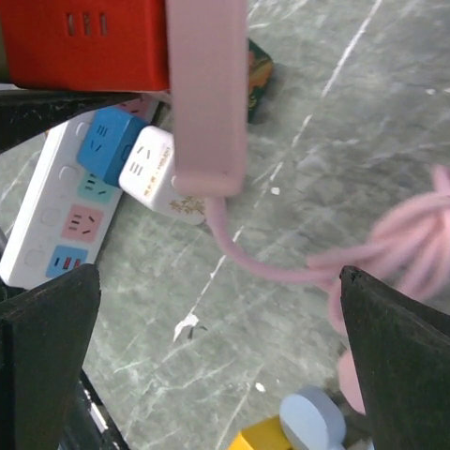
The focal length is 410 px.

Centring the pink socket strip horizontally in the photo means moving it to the left.
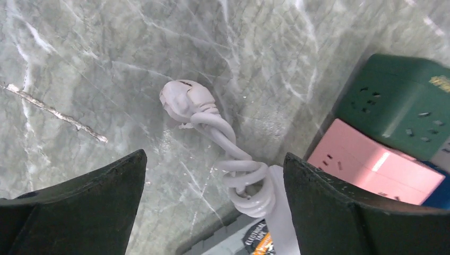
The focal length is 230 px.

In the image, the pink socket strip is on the right.
